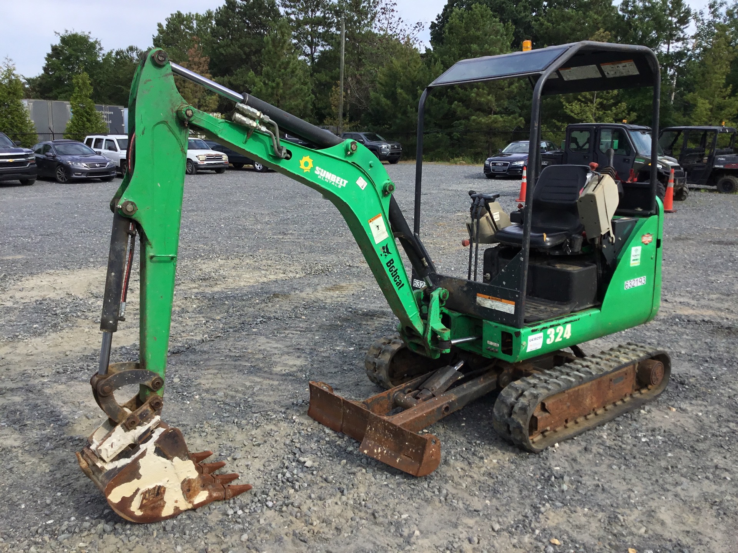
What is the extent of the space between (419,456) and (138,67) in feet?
9.05

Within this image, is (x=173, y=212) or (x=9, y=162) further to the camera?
(x=9, y=162)

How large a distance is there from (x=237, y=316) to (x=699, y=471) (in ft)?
16.2

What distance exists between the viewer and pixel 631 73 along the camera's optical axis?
5305mm

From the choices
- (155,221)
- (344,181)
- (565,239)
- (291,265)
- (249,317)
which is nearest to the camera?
(155,221)

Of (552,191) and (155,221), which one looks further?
(552,191)

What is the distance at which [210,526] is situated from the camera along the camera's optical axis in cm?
360

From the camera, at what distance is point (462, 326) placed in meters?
4.94

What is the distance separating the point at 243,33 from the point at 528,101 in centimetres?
3349

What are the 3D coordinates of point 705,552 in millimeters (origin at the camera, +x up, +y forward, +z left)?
(-1459, 3473, -1780)

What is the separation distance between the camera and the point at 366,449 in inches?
169

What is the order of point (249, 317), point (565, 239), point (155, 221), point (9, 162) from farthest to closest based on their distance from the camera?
point (9, 162) → point (249, 317) → point (565, 239) → point (155, 221)

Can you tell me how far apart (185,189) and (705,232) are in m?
14.7

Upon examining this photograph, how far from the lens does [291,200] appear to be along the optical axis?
58.0 feet

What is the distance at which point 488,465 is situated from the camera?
4.36 meters

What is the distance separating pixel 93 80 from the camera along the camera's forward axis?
66.1 meters

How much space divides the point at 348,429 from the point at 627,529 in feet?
6.17

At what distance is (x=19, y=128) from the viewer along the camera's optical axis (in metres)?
31.4

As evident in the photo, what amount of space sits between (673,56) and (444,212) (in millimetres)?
31057

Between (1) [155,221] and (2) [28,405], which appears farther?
(2) [28,405]

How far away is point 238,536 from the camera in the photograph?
11.6ft

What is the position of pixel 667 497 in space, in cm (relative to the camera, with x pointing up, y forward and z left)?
(-134, 399, -182)

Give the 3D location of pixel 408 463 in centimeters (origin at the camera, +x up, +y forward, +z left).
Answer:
(-118, 413, -25)
